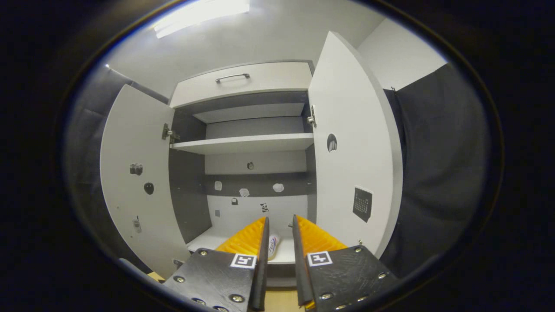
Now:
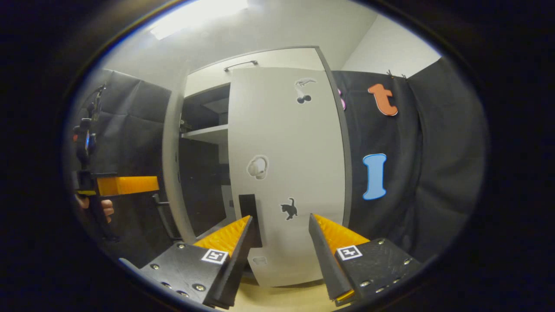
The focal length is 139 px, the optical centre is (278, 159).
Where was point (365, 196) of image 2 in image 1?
hidden
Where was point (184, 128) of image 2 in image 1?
[173, 138]
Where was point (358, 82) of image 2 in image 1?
hidden
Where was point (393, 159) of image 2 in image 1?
hidden
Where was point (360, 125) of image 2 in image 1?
hidden
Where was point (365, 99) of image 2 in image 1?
hidden
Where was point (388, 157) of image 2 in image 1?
hidden
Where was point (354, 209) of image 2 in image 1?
hidden
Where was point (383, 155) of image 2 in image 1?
hidden
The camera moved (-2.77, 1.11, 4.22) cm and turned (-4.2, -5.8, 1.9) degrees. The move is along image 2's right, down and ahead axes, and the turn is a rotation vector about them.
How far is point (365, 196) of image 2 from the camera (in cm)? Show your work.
In image 1: hidden, so can't triangulate
Estimated depth ≈ 62.9 cm
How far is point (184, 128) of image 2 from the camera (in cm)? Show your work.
In image 1: (173, 138)
Lens distortion: too large to triangulate
Estimated depth ≈ 34.8 cm
